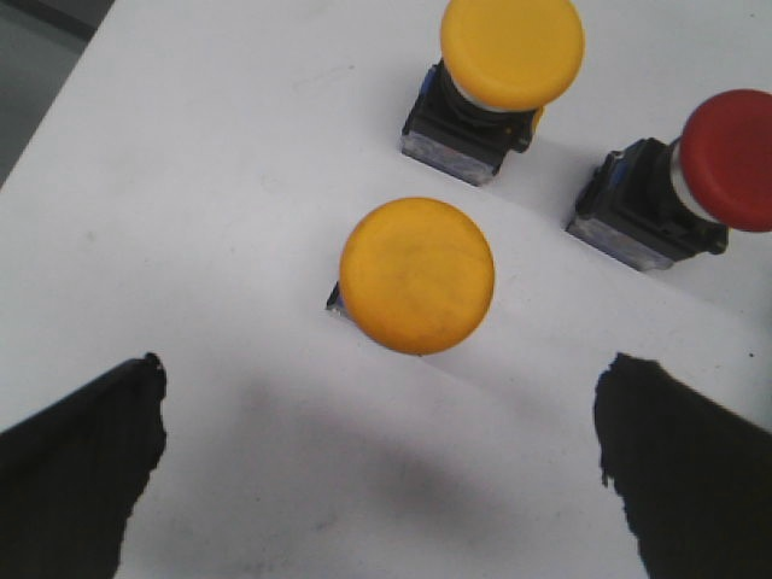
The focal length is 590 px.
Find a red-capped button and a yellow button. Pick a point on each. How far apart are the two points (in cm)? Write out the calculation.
Red-capped button: pixel (725, 145), depth ~ 15.5 cm
Yellow button: pixel (416, 259), depth ~ 14.1 cm
Difference in the image plane ~ 8.6 cm
Depth difference = 15.5 - 14.1 = 1.4 cm
Total distance = sqrt(difference in the image plane**2 + depth difference**2) = sqrt(8.6**2 + 1.4**2) = 8.7 cm
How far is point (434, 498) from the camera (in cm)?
20.4
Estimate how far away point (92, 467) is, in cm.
7.8
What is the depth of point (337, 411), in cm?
20.5
